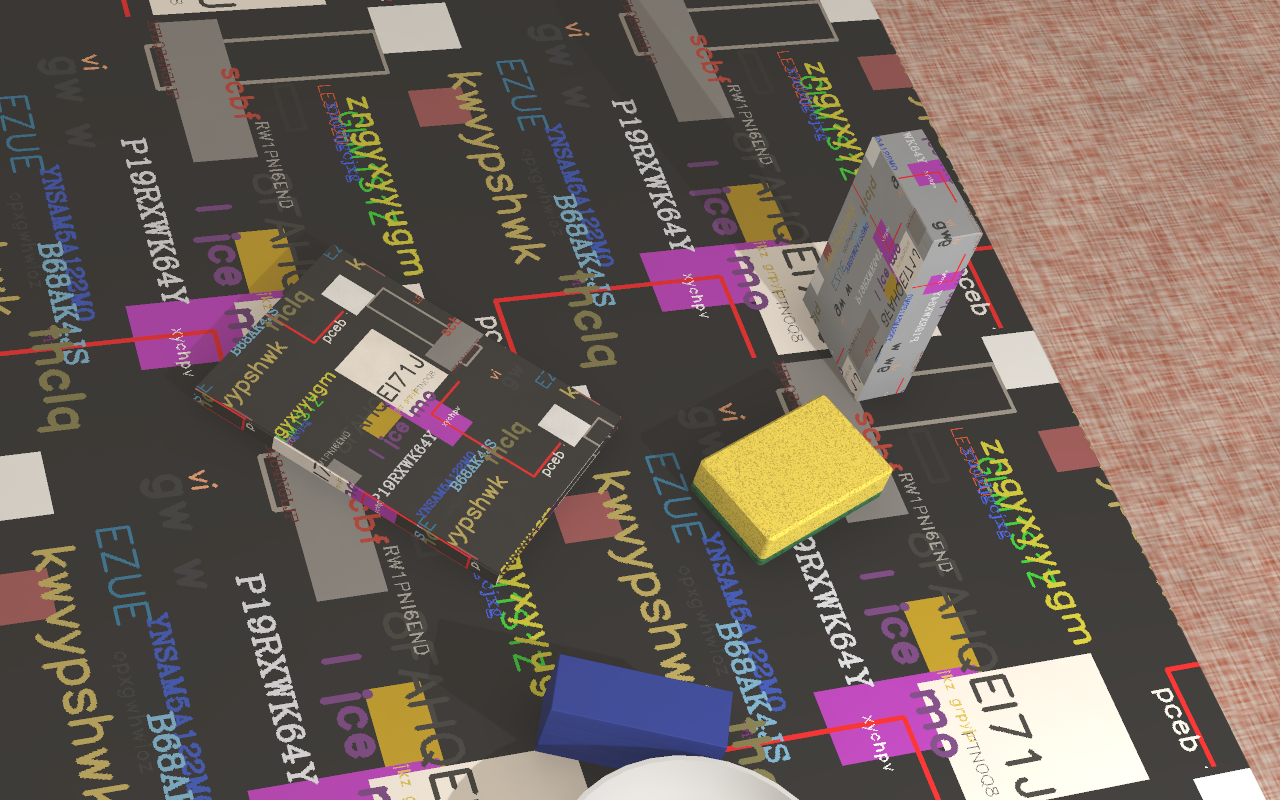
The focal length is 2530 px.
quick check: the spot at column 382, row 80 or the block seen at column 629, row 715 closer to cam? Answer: the block seen at column 629, row 715
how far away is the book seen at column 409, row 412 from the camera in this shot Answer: 1.60 m
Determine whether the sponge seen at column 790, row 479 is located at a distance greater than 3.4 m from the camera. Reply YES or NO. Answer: NO
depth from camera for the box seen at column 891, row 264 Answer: 1.62 m
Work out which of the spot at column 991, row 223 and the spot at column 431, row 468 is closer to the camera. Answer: the spot at column 431, row 468
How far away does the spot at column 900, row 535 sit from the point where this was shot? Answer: 1.64 m
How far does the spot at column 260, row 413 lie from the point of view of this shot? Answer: 1.57 m
